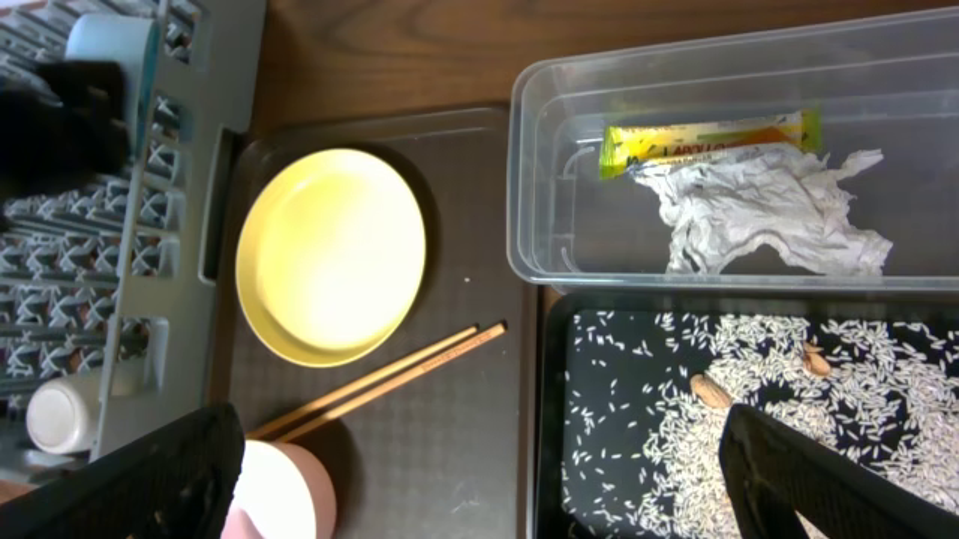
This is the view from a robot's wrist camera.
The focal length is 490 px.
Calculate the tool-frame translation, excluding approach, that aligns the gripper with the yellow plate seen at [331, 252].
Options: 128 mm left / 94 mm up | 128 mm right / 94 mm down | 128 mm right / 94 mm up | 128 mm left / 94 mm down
128 mm left / 94 mm down
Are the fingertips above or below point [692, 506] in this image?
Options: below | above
above
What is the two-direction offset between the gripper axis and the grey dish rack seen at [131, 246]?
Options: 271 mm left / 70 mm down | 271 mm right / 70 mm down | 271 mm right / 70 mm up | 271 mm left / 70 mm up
271 mm left / 70 mm down
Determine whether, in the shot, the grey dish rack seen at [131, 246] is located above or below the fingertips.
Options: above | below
above
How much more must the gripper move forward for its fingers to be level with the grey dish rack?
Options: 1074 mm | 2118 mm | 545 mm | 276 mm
276 mm
